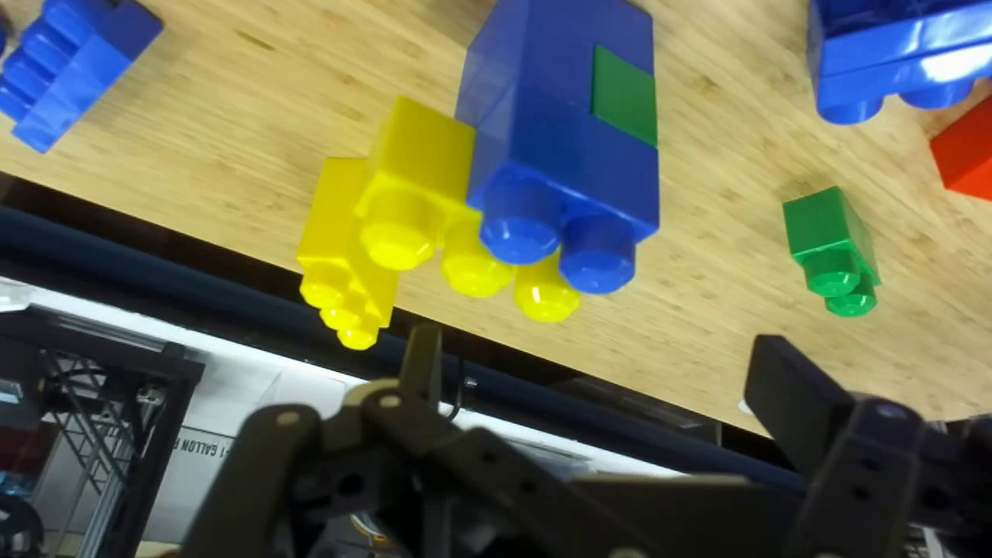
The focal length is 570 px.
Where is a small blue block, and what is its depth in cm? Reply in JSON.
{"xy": [563, 183], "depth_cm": 17.9}
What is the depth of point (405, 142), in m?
0.191
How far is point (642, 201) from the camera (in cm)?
19.3
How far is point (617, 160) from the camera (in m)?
0.196
